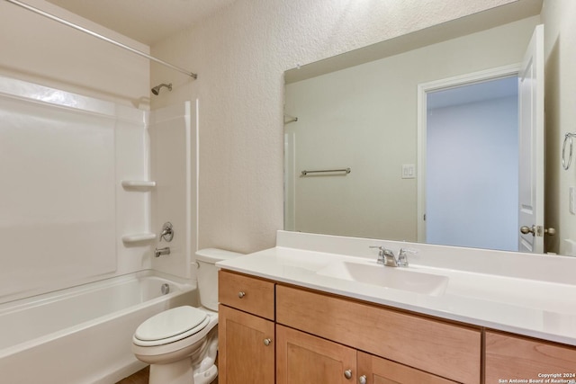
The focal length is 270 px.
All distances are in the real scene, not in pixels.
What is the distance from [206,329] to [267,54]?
1713mm

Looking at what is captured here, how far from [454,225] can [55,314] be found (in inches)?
99.7

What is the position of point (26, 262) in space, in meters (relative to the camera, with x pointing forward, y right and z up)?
(1.79, -1.74, -0.47)

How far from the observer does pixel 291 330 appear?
1023 millimetres

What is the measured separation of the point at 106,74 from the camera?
225cm

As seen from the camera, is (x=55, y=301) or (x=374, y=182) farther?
(x=55, y=301)

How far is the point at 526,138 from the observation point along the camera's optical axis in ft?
3.43

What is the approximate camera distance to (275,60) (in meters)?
1.69

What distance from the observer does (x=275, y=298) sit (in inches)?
42.1

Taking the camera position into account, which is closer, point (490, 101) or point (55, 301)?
point (490, 101)

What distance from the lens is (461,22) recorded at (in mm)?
1168

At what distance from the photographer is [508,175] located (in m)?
1.09

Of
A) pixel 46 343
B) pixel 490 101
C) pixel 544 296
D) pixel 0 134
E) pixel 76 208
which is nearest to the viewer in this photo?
pixel 544 296

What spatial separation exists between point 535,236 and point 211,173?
1.85 m

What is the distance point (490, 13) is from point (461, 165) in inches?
24.7

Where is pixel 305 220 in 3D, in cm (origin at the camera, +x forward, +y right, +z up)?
(159, 10, -17)

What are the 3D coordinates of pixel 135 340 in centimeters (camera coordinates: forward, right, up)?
(136, -77, -75)

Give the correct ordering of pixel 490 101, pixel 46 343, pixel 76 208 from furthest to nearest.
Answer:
pixel 76 208 > pixel 46 343 > pixel 490 101

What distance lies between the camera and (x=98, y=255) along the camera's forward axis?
2.13 meters

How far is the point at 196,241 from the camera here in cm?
215

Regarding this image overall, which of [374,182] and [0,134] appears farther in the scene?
[0,134]

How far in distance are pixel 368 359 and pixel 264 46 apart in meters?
1.76

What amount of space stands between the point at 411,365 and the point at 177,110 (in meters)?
2.26
